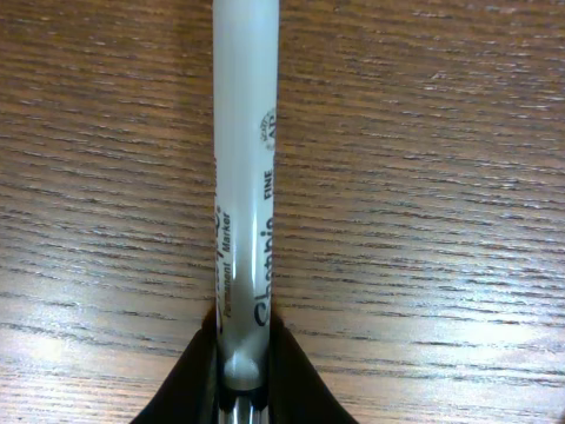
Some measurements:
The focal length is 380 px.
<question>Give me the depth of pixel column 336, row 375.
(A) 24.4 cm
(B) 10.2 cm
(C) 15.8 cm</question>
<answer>(B) 10.2 cm</answer>
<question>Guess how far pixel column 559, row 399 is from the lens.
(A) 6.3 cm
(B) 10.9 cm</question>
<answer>(B) 10.9 cm</answer>
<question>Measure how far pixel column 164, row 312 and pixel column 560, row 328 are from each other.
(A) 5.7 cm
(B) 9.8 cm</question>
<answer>(B) 9.8 cm</answer>
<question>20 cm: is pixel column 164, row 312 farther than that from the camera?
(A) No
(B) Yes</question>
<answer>(A) No</answer>
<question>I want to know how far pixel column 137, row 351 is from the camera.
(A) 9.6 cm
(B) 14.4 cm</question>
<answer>(A) 9.6 cm</answer>
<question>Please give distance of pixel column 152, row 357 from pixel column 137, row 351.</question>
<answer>0.4 cm</answer>
